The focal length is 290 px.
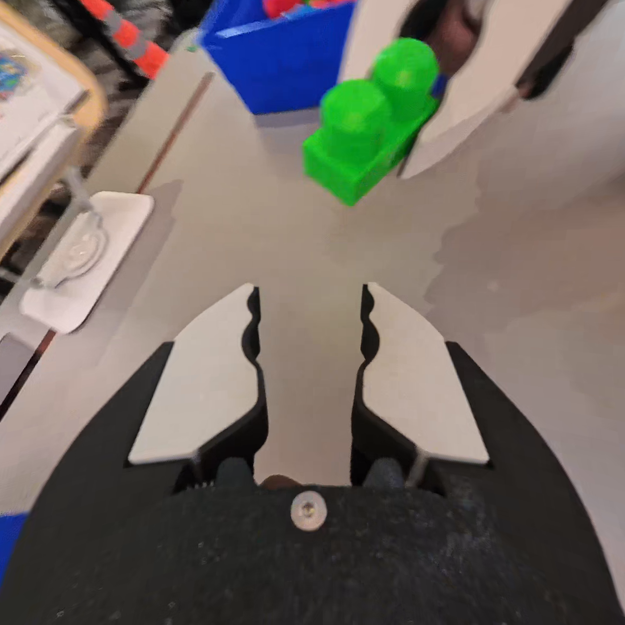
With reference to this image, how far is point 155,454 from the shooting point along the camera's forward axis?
0.203 ft

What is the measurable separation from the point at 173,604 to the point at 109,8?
6.861 feet

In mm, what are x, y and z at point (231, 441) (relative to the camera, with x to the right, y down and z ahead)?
(-18, 29, 67)

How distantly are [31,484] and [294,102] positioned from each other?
541 mm

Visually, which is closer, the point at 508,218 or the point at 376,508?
the point at 376,508

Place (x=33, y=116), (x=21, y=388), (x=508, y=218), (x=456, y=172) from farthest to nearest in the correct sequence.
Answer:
(x=21, y=388) > (x=33, y=116) > (x=456, y=172) > (x=508, y=218)

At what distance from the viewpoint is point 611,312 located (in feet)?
0.649

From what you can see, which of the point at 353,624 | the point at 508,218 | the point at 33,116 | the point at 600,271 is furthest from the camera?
the point at 33,116

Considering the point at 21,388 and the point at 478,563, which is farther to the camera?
the point at 21,388

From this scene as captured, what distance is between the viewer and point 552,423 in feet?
0.616

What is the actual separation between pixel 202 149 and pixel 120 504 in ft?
1.634

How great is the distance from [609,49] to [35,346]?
73.1 centimetres

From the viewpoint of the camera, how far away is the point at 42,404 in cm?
35.6

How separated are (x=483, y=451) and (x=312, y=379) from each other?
0.196m

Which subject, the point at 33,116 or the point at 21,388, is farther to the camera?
the point at 21,388

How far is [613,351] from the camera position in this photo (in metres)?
0.190

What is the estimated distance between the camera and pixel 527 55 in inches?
4.56

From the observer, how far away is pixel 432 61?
0.117 meters

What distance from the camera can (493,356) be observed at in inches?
8.37

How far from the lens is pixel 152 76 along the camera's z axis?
1.556 meters

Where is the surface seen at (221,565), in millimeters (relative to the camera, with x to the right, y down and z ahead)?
(-13, 37, 44)

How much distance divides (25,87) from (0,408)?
38.2 centimetres

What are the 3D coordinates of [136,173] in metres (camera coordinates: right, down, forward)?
(-0.291, -0.230, 0.482)
